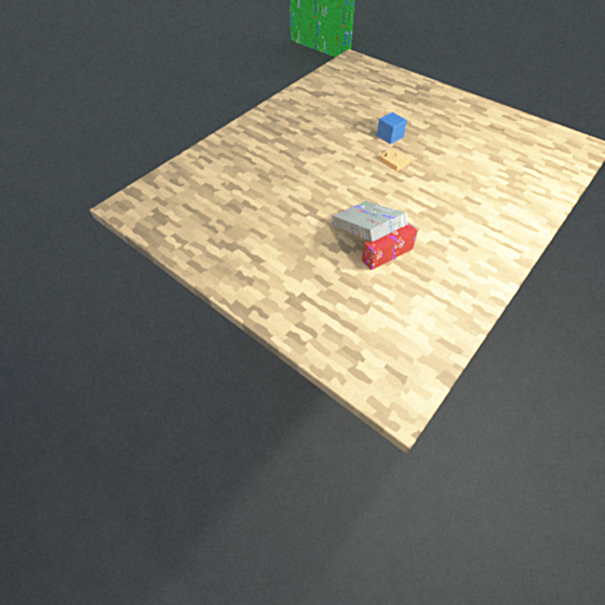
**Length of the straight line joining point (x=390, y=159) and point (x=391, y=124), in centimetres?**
10.8

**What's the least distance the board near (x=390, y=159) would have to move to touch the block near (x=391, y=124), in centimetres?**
3.6

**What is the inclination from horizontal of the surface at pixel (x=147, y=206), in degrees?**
0

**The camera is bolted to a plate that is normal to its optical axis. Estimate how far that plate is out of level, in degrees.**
35

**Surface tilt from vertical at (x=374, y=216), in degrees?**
64

